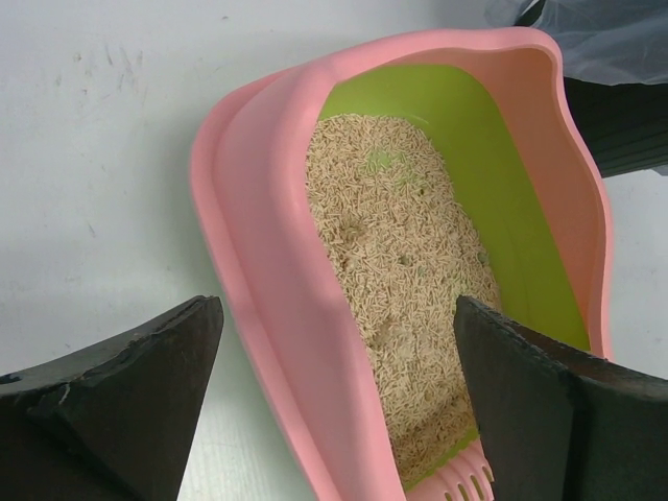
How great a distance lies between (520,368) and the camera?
93 millimetres

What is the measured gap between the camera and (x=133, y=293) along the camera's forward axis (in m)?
0.276

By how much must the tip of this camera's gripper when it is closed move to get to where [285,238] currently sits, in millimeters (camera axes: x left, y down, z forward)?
(23, -25, 39)

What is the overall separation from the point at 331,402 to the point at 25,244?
213 mm

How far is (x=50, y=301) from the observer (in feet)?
0.836

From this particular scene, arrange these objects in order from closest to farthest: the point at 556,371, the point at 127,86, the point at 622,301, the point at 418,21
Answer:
the point at 556,371
the point at 127,86
the point at 418,21
the point at 622,301

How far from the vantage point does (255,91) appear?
0.803 feet

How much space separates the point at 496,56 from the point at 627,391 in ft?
0.894

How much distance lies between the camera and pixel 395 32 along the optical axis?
0.415 meters

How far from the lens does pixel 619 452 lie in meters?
0.061

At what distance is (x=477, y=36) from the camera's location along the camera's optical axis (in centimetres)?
25.2

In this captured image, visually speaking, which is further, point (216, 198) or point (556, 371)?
point (216, 198)

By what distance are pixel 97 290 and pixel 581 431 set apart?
280 millimetres

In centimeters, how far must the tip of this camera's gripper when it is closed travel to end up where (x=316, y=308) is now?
4.0

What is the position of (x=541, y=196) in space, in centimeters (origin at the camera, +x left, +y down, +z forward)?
(-17.4, -4.9, 34.2)

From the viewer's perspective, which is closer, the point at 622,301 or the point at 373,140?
the point at 373,140

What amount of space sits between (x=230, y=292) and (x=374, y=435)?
0.106 meters

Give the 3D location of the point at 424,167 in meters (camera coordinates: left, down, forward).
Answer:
(-0.087, -0.085, 0.397)

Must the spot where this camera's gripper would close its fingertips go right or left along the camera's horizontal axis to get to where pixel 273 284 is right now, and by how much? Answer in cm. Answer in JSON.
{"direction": "left", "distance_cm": 3.1}

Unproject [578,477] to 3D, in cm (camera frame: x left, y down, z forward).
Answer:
(-4.3, 4.0, 7.2)

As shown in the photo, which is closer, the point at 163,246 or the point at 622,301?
the point at 163,246

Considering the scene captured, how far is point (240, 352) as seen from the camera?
0.302 meters

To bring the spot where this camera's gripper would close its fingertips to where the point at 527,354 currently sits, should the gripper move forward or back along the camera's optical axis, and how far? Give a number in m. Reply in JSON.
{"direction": "back", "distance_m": 0.059}

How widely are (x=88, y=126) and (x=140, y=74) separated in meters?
0.056

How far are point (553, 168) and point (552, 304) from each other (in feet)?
0.399

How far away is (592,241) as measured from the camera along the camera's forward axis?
308 millimetres

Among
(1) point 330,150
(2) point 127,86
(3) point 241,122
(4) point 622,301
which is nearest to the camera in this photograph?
(3) point 241,122
